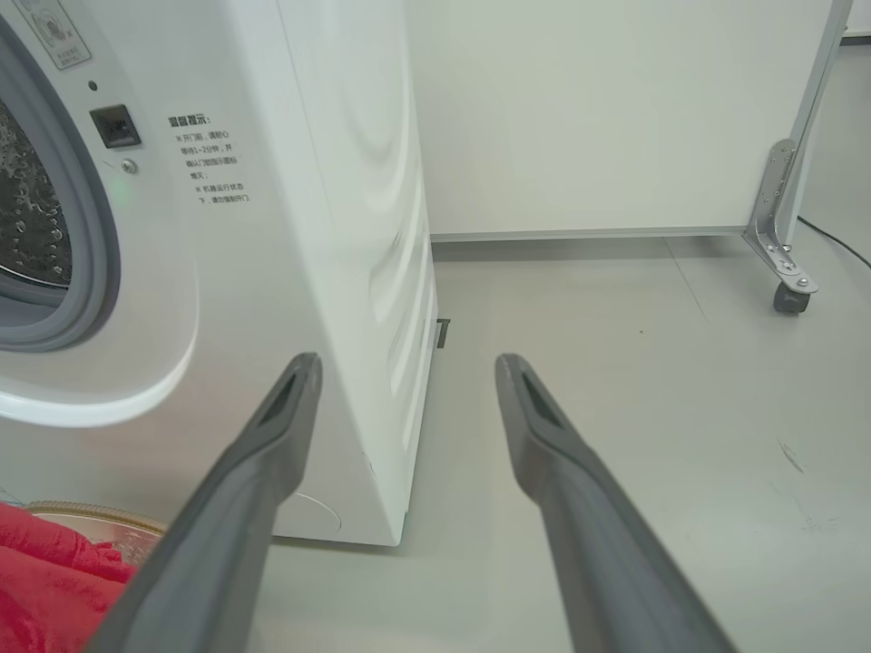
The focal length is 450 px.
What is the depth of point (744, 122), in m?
0.661
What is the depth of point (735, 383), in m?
0.598
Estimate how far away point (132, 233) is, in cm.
27.2
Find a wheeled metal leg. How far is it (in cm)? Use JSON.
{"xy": [796, 288], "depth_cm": 65.5}
